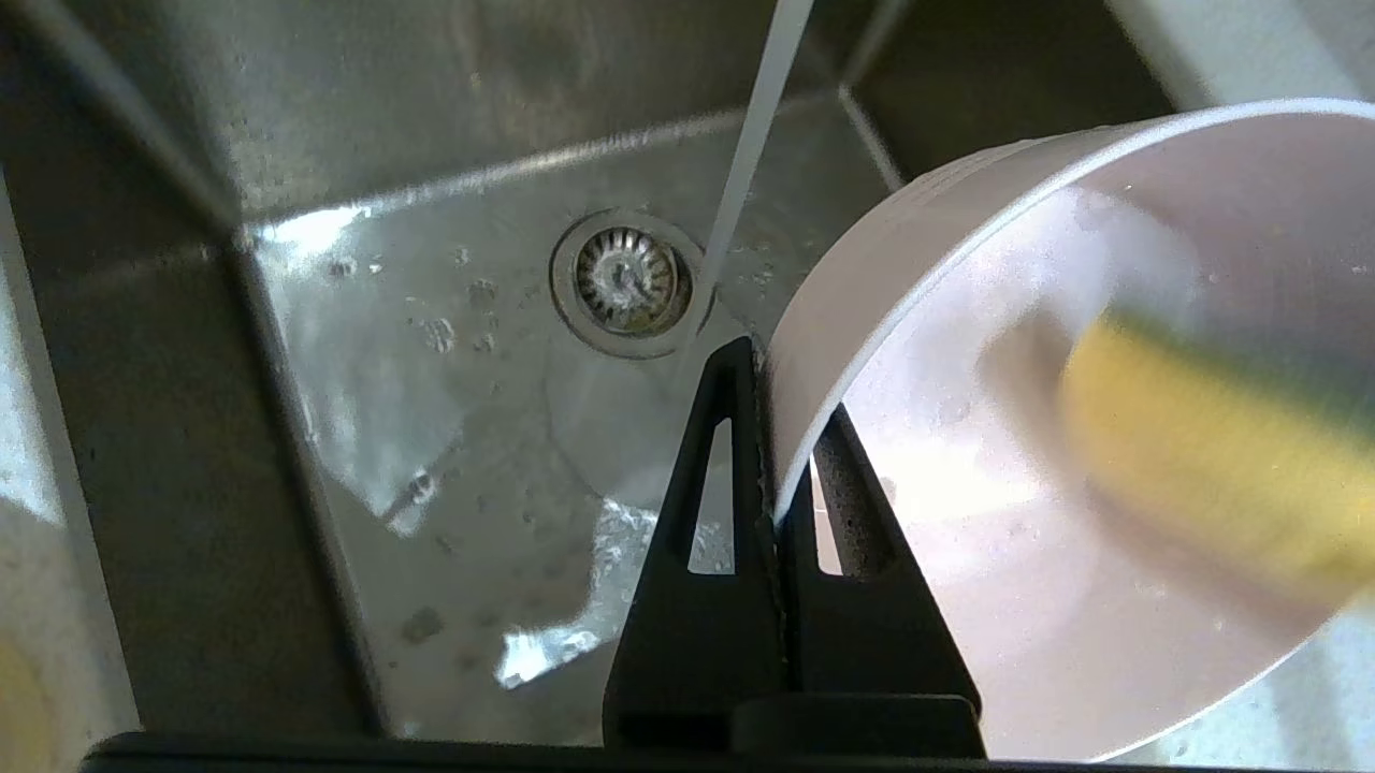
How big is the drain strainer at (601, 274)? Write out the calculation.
Physical size ≈ 10.4 cm
Edges: (552, 258), (688, 304)
Apparent size = √((688 - 552)² + (304 - 258)²) = 144 px
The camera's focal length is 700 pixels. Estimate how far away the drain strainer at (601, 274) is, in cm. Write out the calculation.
Distance = focal length · physical size / apparent size = 700 · 10.4 / 144 = 50.6 cm
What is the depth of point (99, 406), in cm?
24.4
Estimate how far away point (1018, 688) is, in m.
0.151
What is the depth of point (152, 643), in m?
0.219
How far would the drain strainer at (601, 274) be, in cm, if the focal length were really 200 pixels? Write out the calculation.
Distance = focal length · physical size / apparent size = 200 · 10.4 / 144 = 14.4 cm
